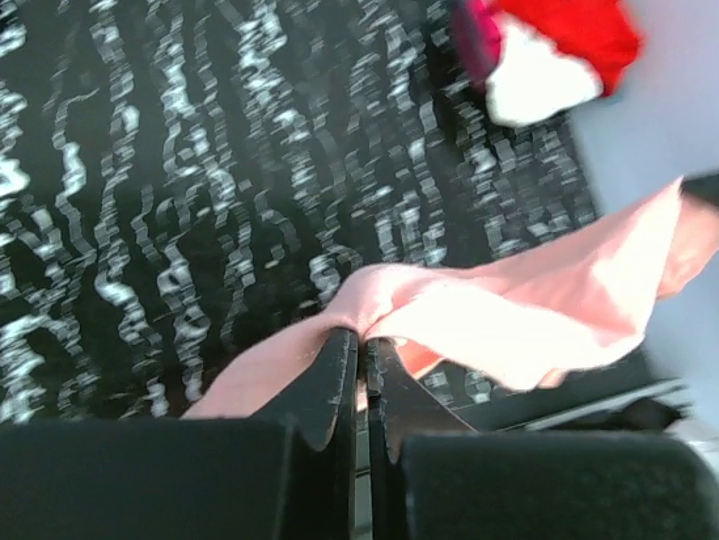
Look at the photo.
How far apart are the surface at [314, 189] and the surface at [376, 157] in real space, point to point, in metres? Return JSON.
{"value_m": 0.110}

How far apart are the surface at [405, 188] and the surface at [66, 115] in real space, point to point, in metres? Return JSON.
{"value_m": 0.393}

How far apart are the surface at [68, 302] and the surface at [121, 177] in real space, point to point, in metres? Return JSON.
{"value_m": 0.134}

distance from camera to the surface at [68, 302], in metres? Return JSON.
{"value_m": 0.456}

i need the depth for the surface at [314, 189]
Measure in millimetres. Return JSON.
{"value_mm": 613}

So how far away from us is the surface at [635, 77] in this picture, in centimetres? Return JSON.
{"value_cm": 89.0}

